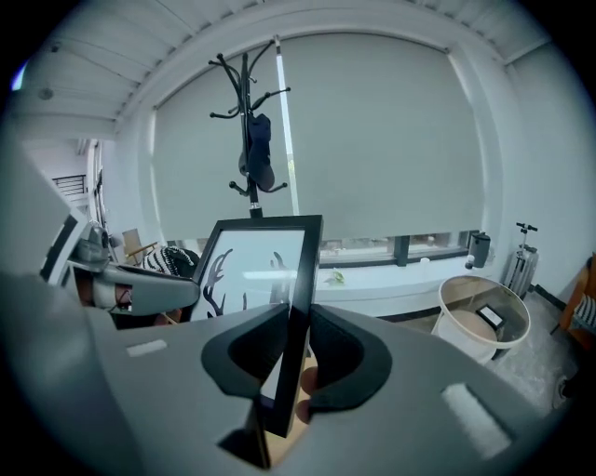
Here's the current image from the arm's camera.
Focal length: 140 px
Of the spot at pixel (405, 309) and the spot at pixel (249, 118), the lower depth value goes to the spot at pixel (249, 118).
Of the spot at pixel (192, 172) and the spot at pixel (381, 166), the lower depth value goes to the spot at pixel (381, 166).
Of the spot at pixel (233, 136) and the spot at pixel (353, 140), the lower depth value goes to the spot at pixel (353, 140).
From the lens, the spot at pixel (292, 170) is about 952 millimeters away.
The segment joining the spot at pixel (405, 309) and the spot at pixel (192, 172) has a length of 2217 millimeters.
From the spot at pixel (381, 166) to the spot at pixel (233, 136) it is 1175 millimeters.
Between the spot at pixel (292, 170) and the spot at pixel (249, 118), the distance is 557 millimeters.
